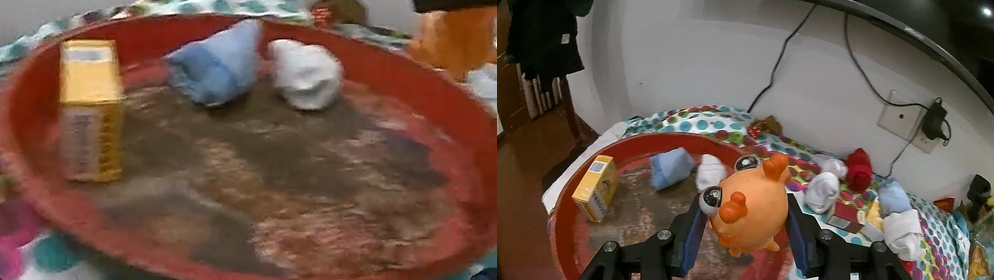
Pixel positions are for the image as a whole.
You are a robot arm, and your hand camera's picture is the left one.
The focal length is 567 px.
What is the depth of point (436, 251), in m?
0.28
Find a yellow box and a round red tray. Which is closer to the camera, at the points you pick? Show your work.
Yellow box: at (91, 124), depth ≈ 29.0 cm
Round red tray: at (494, 152), depth ≈ 33.9 cm
Compare the depths: 29.0 < 33.9
Answer: yellow box
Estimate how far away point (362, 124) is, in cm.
40.5
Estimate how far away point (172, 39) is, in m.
0.47
